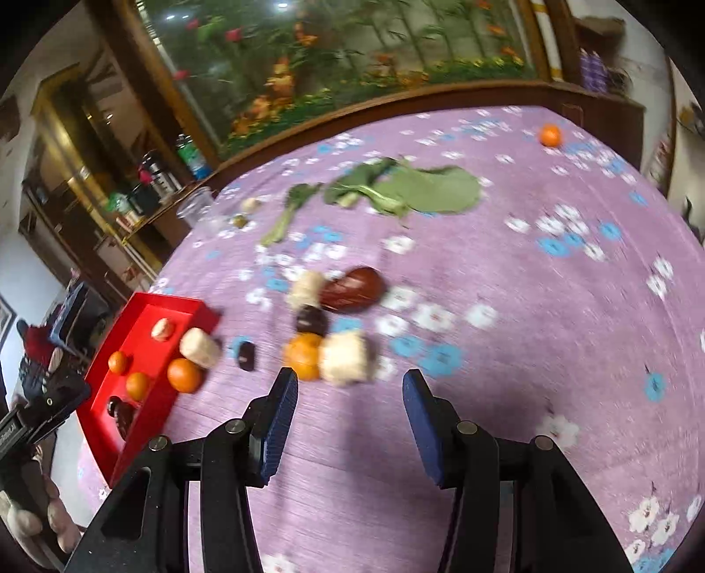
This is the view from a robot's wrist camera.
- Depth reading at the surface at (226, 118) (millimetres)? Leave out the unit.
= 1101
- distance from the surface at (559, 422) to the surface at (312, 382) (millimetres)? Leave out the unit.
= 164
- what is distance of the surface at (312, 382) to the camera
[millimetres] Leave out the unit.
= 185
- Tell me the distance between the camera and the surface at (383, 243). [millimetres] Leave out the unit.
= 248
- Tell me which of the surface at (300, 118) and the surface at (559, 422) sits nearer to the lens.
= surface at (559, 422)
